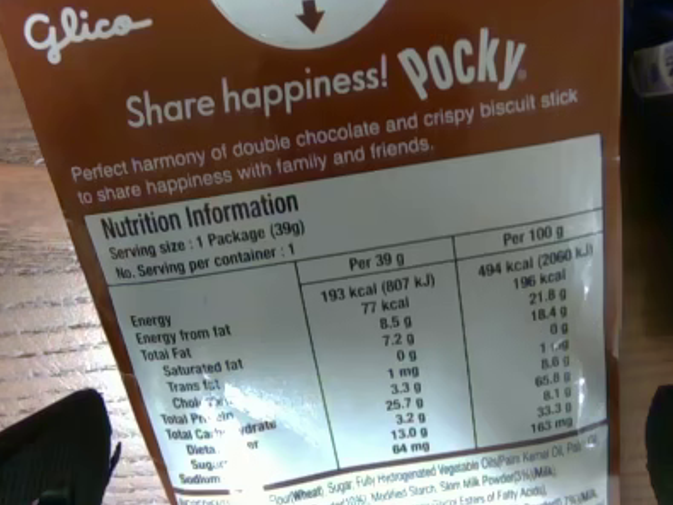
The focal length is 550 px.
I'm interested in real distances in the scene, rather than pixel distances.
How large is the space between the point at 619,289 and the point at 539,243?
0.051 ft

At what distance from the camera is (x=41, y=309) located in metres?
0.112

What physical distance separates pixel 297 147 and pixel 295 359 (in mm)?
29

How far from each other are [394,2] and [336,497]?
0.230ft

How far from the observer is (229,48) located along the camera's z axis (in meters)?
0.065

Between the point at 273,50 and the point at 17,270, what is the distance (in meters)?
0.074

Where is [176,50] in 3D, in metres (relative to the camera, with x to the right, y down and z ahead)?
(-0.019, -0.024, 0.065)

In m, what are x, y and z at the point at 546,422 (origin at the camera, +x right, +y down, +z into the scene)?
(0.031, 0.025, 0.081)

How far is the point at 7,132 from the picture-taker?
0.100m

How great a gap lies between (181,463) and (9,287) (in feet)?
0.175

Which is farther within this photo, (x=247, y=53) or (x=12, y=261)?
(x=12, y=261)

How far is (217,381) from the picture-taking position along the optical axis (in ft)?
0.258

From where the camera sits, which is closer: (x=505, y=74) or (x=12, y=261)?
(x=505, y=74)

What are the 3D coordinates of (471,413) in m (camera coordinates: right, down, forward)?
(0.020, 0.023, 0.080)

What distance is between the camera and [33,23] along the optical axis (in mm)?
66

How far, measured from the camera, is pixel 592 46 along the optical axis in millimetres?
64

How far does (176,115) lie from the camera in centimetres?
6.8

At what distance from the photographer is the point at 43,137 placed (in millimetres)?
70

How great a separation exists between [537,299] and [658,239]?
0.044m

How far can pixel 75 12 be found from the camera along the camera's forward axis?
0.065 meters
